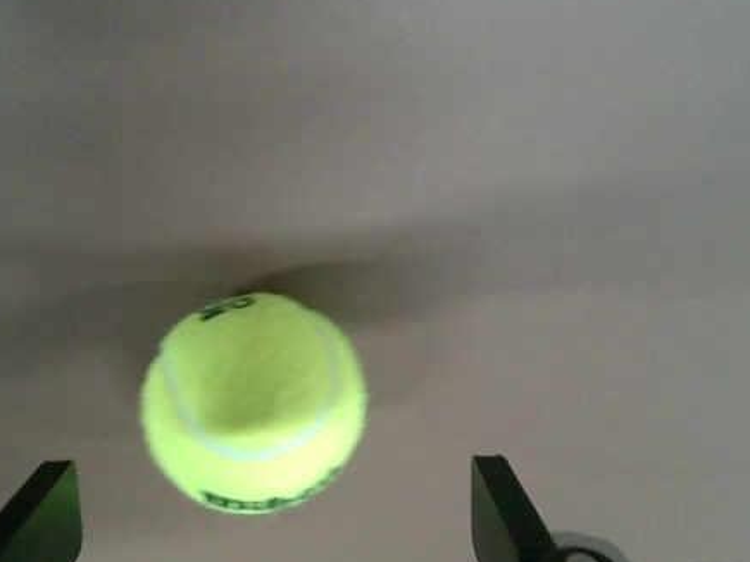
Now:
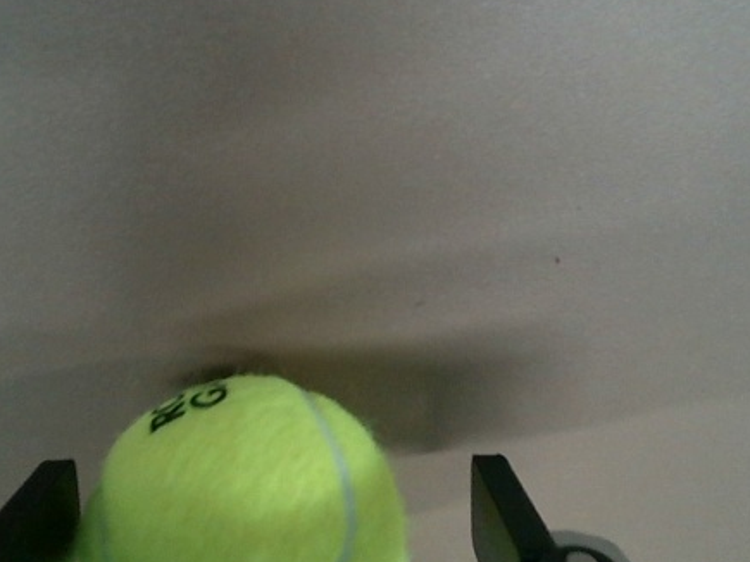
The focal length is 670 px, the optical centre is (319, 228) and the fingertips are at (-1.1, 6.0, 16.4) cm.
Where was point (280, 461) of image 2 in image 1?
[291, 342]
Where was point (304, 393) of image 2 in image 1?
[306, 307]
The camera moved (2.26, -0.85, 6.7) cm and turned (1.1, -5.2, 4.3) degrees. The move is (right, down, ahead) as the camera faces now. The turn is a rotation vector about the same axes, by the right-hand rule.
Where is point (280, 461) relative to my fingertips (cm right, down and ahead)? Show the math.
Match in image 1: (291, 342)
Lens distortion: small
Corrected for the turn = (291, 342) rotated by (-1.1, 5.2, -4.3) degrees = (361, 355)
Shift in y = 355 - 461 = -106 px
Pixels from centre = 355 - 228 = 127 px
Depth = (focal length * move down - pixels from centre * move ahead) / shift = (670 * (-0.85) - 127 * 6.7) / (-106) = (-569.5 - 850.9) / (-106) = -1420.4 / (-106) = 13.4 cm
Right of the camera = (x - centre x) * depth / focal length = (280 - 319) * 13.4 / 670 = -0.8 cm
Down from the camera = (y - centre y) * depth / focal length = (461 - 228) * 13.4 / 670 = 4.7 cm
Offset = (right, down, depth) - fingertips = (-0.8, 4.7, 13.4) - (-1.1, 6.0, 16.4) = (0.3, -1.3, -3.0) cm
Would the fingertips close on that exact spot? maybe
